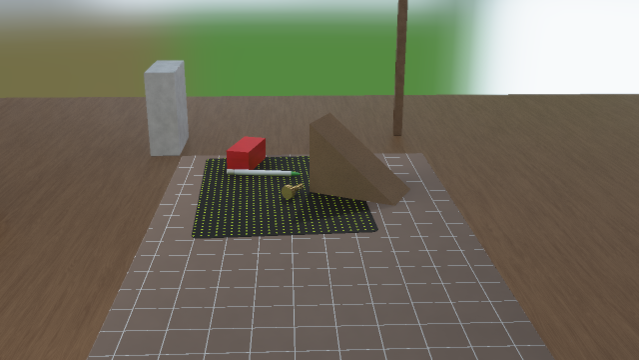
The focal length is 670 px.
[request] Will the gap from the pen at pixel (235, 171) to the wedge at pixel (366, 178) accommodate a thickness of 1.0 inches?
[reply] Yes
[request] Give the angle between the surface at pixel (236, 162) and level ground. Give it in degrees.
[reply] 90
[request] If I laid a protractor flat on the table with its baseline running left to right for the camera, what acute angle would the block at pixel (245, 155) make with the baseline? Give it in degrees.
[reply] 76
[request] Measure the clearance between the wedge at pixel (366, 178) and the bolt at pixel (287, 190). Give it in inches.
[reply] 0.4
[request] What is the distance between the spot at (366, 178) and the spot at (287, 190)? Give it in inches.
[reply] 5.4
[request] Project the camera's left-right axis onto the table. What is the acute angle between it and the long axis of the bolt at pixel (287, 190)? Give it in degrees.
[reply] 54
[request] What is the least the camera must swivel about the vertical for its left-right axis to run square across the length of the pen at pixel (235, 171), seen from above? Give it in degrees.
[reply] 85
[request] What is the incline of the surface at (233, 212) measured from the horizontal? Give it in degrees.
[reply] 0
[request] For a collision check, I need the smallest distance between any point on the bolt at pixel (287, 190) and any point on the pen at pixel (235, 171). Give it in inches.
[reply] 3.1
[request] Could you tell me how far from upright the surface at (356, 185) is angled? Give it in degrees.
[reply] 0
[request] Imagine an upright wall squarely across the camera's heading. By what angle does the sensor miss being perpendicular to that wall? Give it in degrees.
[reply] 70
